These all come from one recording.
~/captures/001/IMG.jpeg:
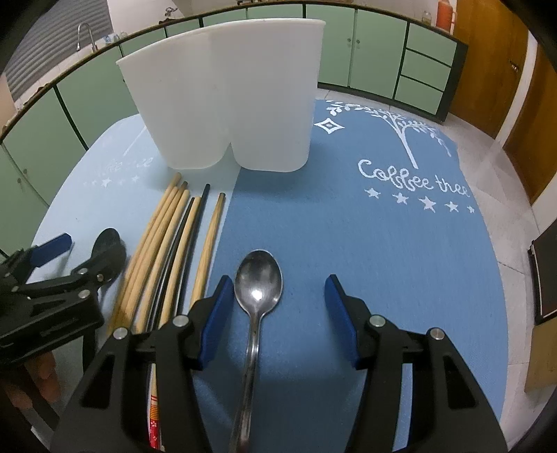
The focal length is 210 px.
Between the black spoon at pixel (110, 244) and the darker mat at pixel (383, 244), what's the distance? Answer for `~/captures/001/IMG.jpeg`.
~207 mm
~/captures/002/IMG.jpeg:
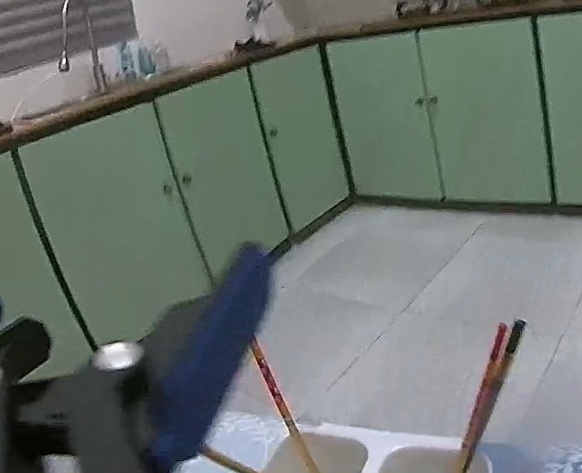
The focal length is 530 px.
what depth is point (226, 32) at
~2462 mm
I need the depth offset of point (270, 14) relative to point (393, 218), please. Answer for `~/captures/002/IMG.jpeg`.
~413 mm
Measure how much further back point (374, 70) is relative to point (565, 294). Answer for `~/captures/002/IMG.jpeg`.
~651 mm
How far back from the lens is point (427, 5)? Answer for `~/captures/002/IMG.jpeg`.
~2004 mm
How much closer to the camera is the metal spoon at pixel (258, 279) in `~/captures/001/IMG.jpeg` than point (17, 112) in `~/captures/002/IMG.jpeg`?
1718 mm
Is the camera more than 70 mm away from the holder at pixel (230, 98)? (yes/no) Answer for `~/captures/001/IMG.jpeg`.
Yes
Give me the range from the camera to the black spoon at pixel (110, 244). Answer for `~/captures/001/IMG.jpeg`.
~129 mm
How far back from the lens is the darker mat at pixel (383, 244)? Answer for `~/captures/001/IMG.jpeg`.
~137 mm
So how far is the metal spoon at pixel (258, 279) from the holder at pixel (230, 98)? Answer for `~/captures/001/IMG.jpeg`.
~120 mm
